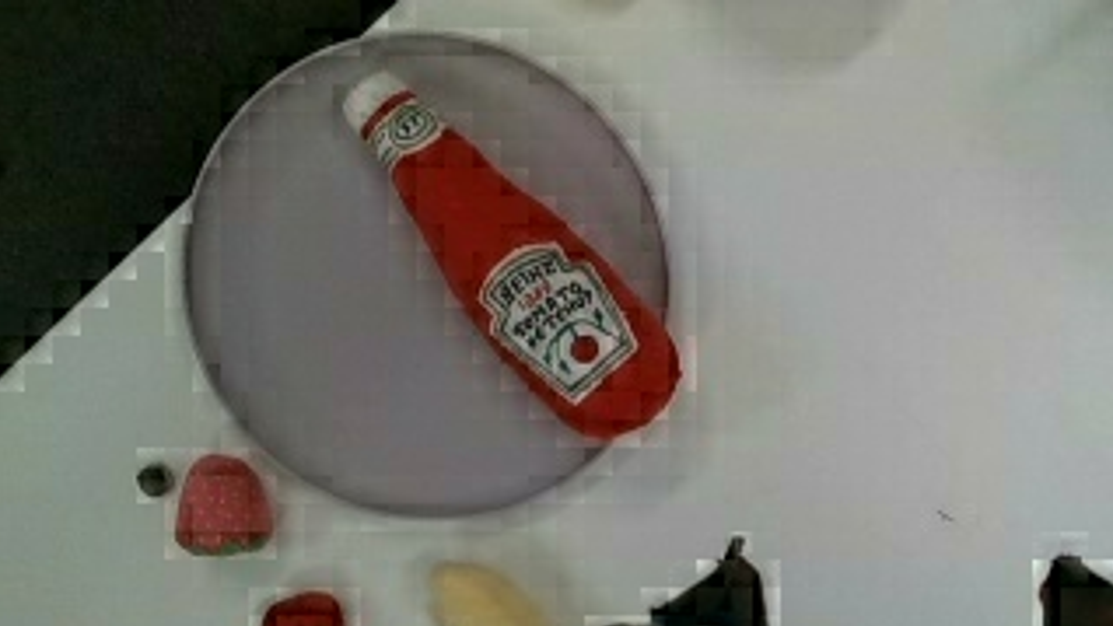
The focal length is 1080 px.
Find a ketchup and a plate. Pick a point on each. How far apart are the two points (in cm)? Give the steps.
Ketchup: pixel (516, 292), depth ≈ 50.1 cm
Plate: pixel (292, 368), depth ≈ 55.4 cm
Difference in the image plane ≈ 12.8 cm
Depth difference = 55.4 − 50.1 = 5.3 cm
Straight-line distance = √(difference in the image plane² + depth difference²) = √(12.8² + 5.3²) = 13.9 cm
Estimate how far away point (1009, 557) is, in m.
0.572
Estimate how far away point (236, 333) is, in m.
0.549
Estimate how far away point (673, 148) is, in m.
0.575
